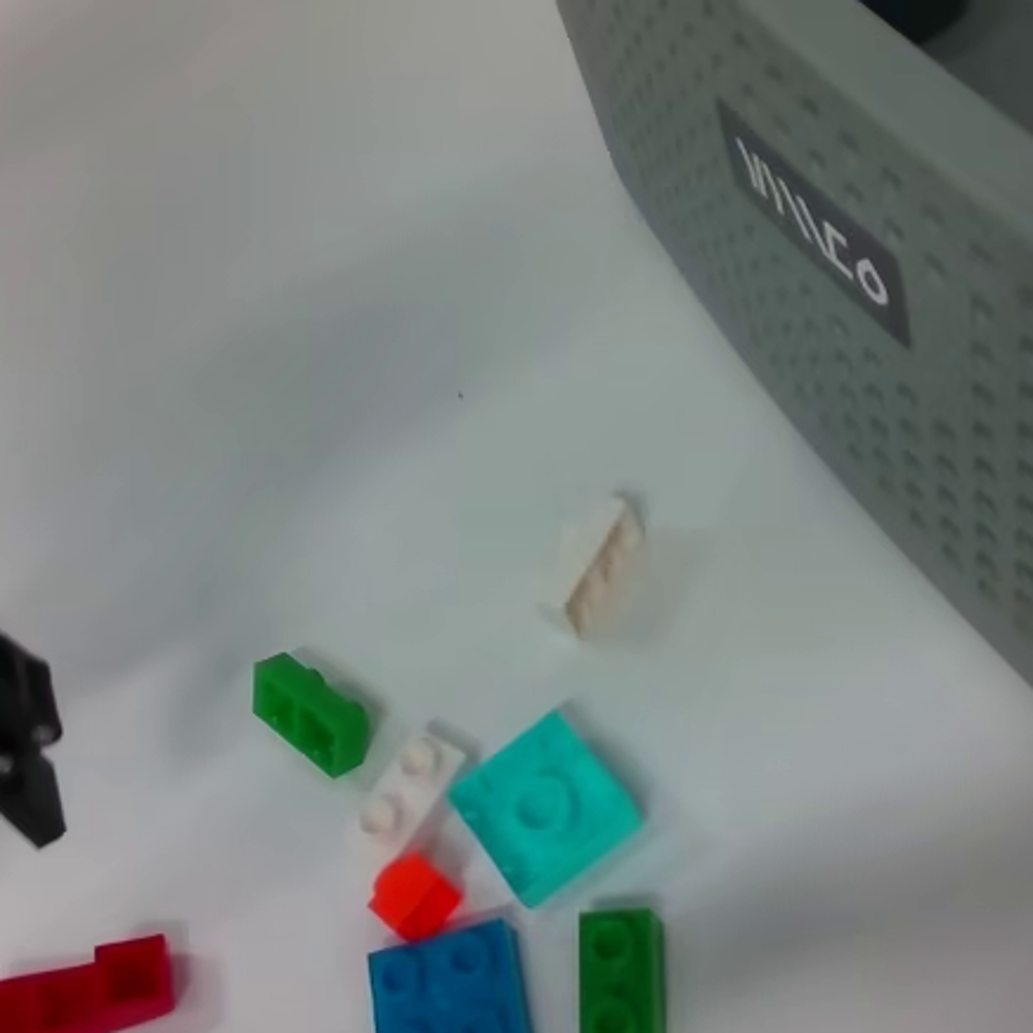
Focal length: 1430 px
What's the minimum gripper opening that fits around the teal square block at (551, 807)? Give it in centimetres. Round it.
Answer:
Best guess: 3 centimetres.
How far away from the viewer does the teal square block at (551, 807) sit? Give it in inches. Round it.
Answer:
Its depth is about 12 inches.
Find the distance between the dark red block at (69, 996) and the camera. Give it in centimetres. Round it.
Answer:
About 33 centimetres.
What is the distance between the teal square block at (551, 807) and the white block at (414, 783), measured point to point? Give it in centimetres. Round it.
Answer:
About 3 centimetres apart.
